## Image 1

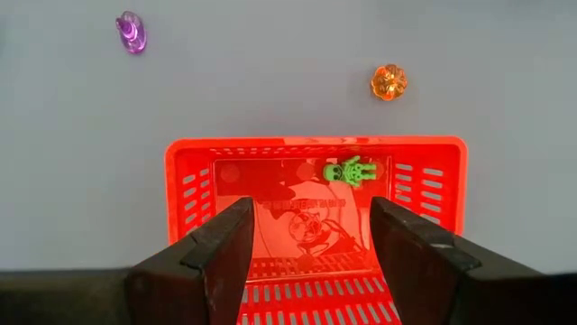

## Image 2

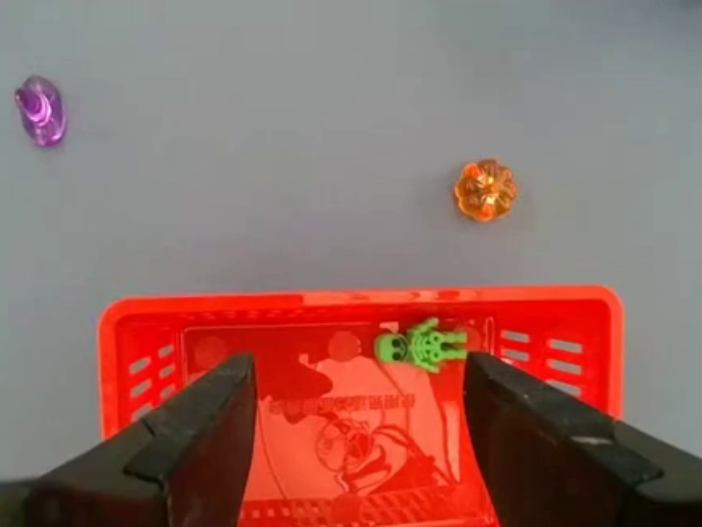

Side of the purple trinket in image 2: left.
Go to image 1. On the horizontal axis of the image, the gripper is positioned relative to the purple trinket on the right.
